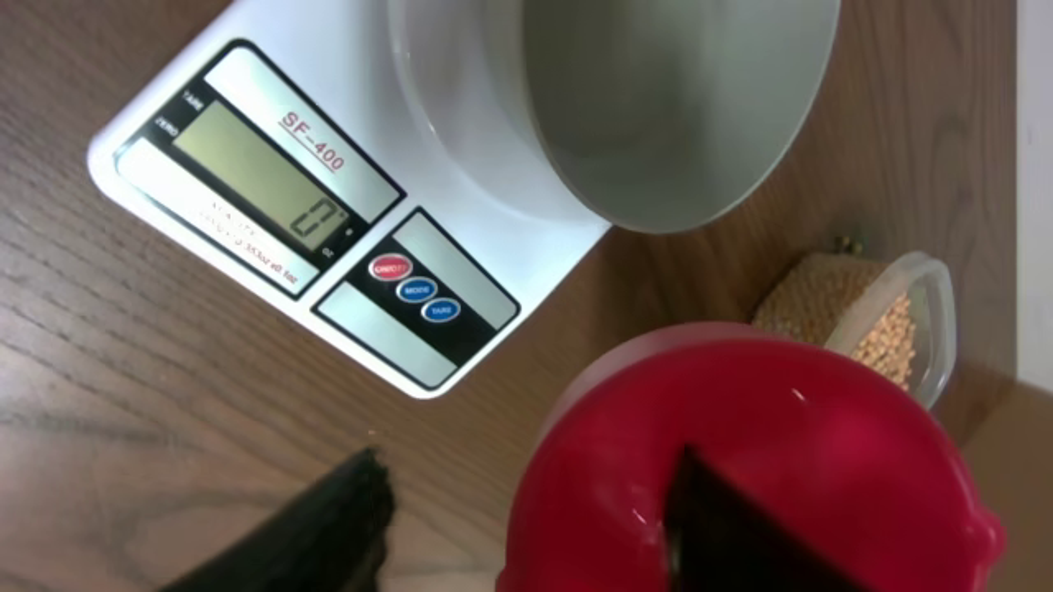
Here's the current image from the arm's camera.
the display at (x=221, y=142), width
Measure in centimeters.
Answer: 1.8 centimeters
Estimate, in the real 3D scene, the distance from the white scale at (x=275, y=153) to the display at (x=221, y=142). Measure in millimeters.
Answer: 15 millimeters
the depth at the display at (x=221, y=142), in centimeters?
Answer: 15.9 centimeters
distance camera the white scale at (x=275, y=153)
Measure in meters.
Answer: 0.166 meters
